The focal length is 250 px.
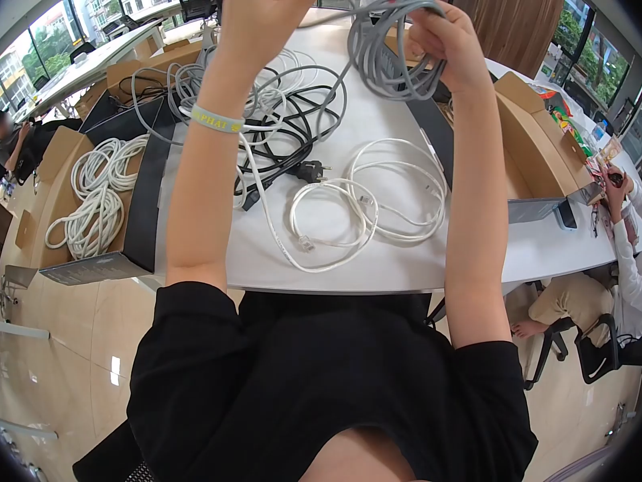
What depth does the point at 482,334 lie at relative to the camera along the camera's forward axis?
0.665 feet

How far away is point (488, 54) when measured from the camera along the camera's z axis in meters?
1.025

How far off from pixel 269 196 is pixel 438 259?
254 millimetres

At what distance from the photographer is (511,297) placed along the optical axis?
954mm

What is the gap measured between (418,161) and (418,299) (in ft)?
0.756

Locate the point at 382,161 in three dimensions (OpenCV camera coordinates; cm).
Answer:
(10.1, -12.6, 37.6)

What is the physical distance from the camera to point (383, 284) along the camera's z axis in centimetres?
29.8

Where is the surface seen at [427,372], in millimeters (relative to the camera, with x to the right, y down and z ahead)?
(106, 132, 204)

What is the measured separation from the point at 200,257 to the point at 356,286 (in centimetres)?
18.2

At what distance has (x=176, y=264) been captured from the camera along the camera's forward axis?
0.755ft

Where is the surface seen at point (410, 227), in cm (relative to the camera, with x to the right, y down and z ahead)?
(12.6, -1.7, 33.2)

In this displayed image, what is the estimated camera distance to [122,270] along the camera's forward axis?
0.244 metres

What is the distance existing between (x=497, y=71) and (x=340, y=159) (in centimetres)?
54.4

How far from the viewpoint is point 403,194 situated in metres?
0.361

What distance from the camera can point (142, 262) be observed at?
26.9cm

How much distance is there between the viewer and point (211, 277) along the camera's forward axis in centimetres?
23.9
